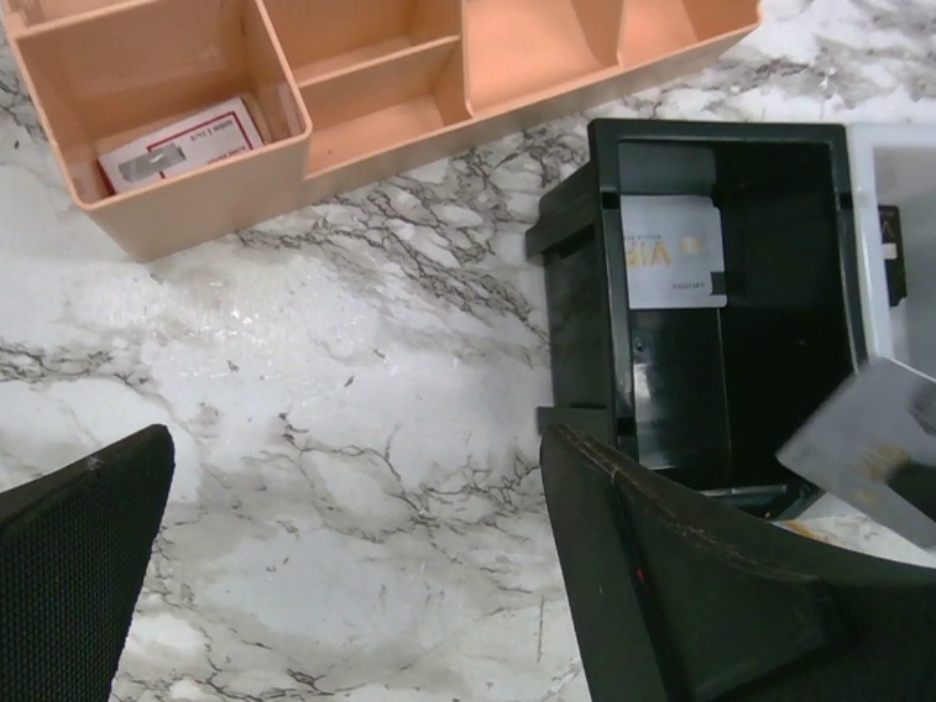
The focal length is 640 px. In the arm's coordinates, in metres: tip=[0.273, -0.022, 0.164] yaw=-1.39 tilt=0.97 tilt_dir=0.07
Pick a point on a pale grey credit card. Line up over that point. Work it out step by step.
Pale grey credit card: at (895, 417)
Spot straight below the gripper: (315, 424)
Gap right in the image ~ 0.156 m
Gap up in the image ~ 0.004 m
Image right, in the arm's axes = (cos(yaw), sin(yaw)) = (cos(-1.39), sin(-1.39)) = (0.180, -0.984)
Image up, in the arm's axes = (-sin(yaw), cos(yaw)) = (0.984, 0.180)
Move = gap right * image right + gap up * image up = 0.156 * (0.180, -0.984) + 0.004 * (0.984, 0.180) = (0.032, -0.153) m
New position = tip + move = (0.273, -0.022) + (0.032, -0.153) = (0.305, -0.175) m
Length of the move = sqrt(0.032**2 + (-0.153)**2) = 0.156 m
Already lined up (within 0.02 m)? 0.156 >= 0.02, so no
